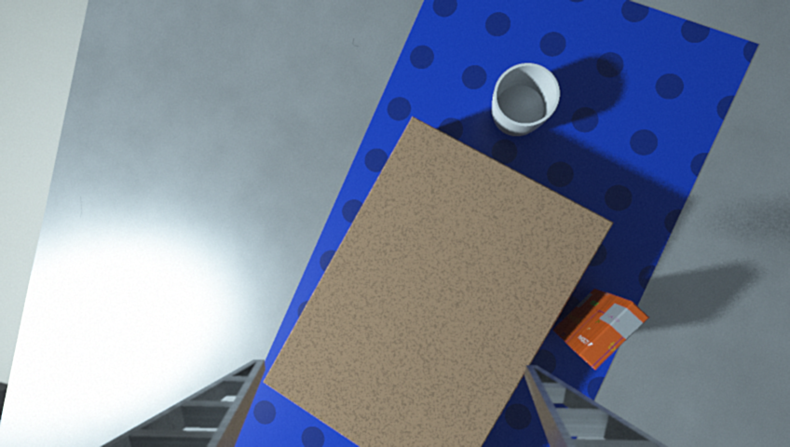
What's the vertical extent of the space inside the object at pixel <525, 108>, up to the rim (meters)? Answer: 0.030
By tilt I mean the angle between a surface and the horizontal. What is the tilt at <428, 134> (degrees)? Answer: 0
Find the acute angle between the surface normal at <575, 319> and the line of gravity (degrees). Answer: 90
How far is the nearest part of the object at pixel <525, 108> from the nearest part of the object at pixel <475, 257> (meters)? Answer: 0.027
